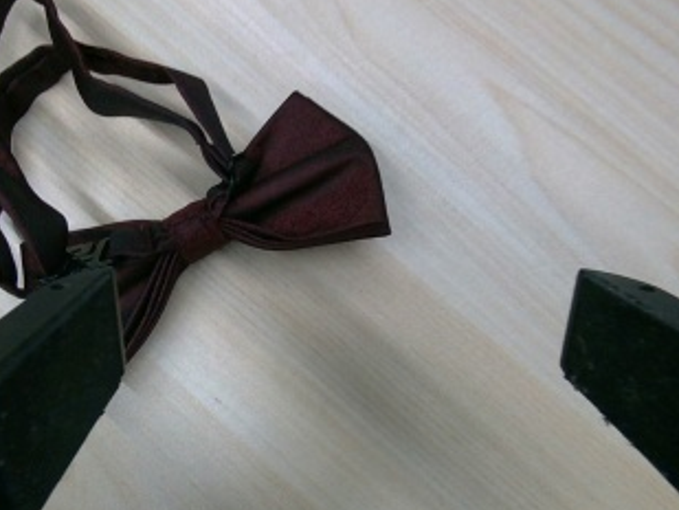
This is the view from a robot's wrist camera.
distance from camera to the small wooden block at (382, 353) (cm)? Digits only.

not in this picture

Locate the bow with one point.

(275, 192)

